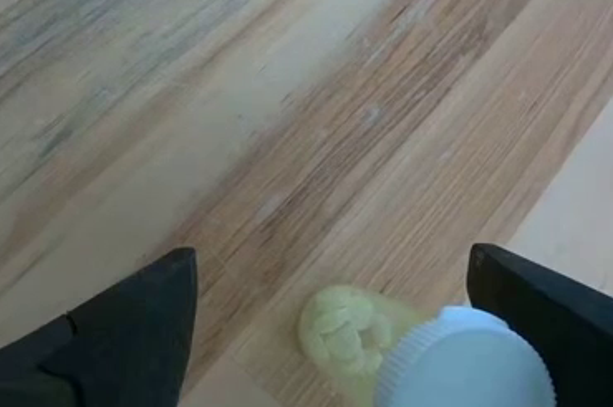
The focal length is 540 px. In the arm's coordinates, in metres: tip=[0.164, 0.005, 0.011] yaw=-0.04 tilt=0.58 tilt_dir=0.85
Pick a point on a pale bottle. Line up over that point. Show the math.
Pale bottle: at (466, 383)
Going straight down, the gripper lands at: (288, 263)
Error right in the picture ≈ -0.004 m
Error up in the picture ≈ -0.011 m
Picture right, in the arm's axes = (cos(yaw), sin(yaw)) = (cos(-0.04), sin(-0.04)) = (0.999, -0.040)
Picture up, in the arm's axes = (-sin(yaw), cos(yaw)) = (0.040, 0.999)
Move = error right × picture right + error up × picture up = -0.004 × (0.999, -0.040) + (-0.011) × (0.040, 0.999) = (-0.004, -0.011) m
Target = tip + move = (0.164, 0.005) + (-0.004, -0.011) = (0.160, -0.006) m
Distance to move = √((-0.004)² + (-0.011)²) = 0.012 m
Lined up before the move (within 0.02 m)? 0.012 < 0.02, so yes
